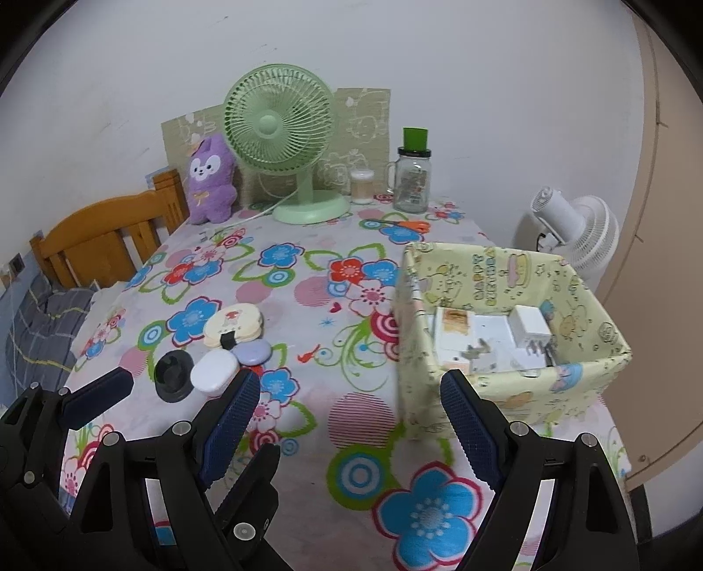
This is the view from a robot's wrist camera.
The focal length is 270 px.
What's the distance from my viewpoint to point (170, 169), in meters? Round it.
about 0.56 m
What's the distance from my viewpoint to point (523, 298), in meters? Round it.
about 0.27 m
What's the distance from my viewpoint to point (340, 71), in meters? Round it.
about 0.45 m
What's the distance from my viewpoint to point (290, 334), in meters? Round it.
about 0.30 m
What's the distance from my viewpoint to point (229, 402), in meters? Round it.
about 0.09 m
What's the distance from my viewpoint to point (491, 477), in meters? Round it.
about 0.06 m
